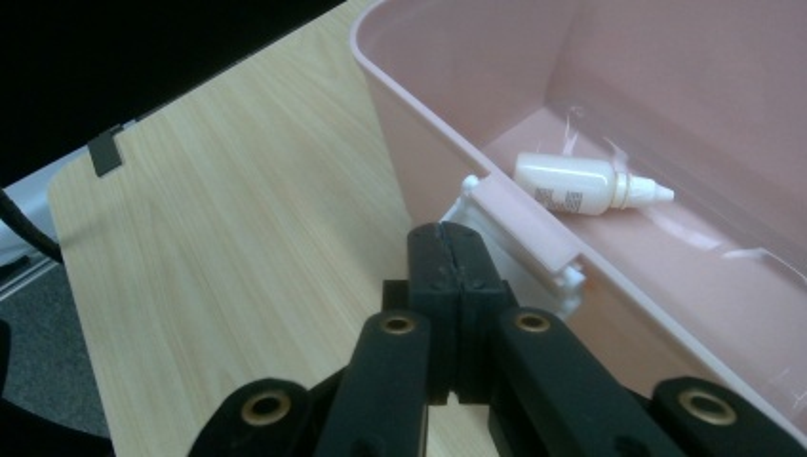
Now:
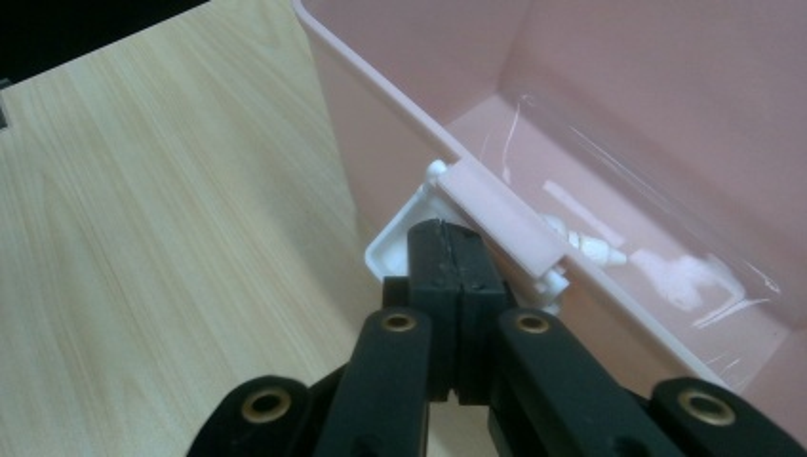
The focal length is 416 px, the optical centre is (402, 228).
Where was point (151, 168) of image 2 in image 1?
[233, 192]
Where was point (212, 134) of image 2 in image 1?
[282, 159]
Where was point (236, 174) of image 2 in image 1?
[305, 193]
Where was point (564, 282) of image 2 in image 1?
[581, 277]
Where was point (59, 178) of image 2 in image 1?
[163, 204]
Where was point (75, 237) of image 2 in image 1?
[176, 253]
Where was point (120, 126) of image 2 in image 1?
[208, 157]
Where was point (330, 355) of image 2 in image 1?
hidden
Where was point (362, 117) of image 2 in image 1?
[410, 140]
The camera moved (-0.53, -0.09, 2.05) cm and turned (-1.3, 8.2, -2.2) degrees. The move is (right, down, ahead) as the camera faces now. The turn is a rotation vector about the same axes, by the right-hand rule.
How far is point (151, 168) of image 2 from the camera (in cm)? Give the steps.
In image 1: (233, 192)
Lens distortion: small
Corrected for the turn = (233, 192) rotated by (1.3, -8.2, 2.2) degrees = (160, 171)
Parallax in x = 160 − 151 = 9 px, too small to triangulate
Estimated depth ≈ 25.4 cm
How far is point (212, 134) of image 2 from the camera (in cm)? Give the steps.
In image 1: (282, 159)
Lens distortion: small
Corrected for the turn = (282, 159) rotated by (1.3, -8.2, 2.2) degrees = (217, 139)
Parallax in x = 217 − 212 = 5 px, too small to triangulate
Estimated depth ≈ 26.5 cm
